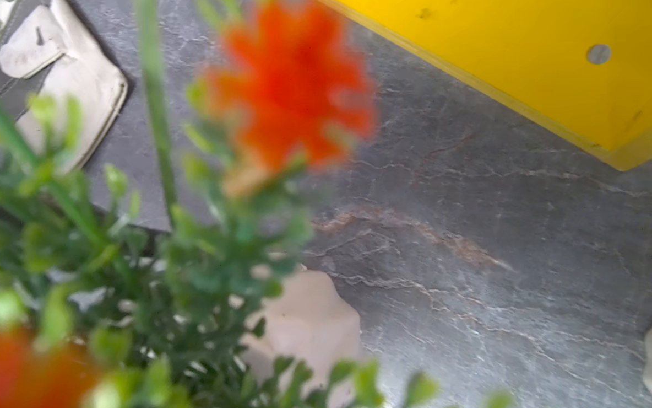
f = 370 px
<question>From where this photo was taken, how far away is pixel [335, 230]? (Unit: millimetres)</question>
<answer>About 234 millimetres from the camera.</answer>
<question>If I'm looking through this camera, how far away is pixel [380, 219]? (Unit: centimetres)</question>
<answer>22.8 centimetres or so.</answer>
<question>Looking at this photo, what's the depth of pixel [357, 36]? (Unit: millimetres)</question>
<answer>I'd estimate 247 millimetres.</answer>
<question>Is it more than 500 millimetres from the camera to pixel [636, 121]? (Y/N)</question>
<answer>N</answer>
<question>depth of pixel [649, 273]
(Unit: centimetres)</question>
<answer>About 19.2 centimetres from the camera.</answer>
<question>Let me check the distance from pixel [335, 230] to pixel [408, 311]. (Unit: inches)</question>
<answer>~2.5 inches</answer>
